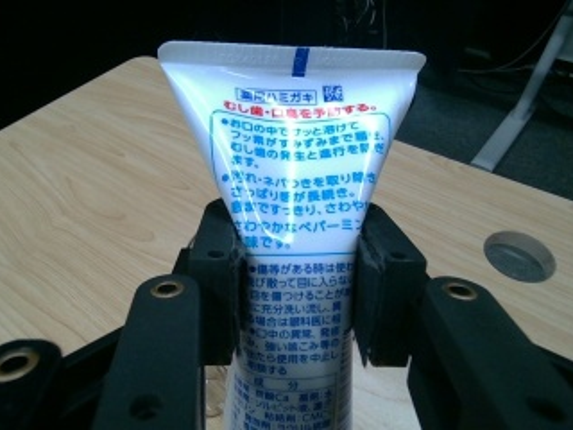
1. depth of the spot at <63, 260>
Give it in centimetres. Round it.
32 centimetres
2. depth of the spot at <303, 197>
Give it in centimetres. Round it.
8 centimetres
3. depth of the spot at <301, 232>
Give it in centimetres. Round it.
8 centimetres
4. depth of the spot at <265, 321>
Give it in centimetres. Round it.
8 centimetres
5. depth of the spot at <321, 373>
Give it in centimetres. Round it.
9 centimetres
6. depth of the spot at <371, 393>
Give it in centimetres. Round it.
25 centimetres
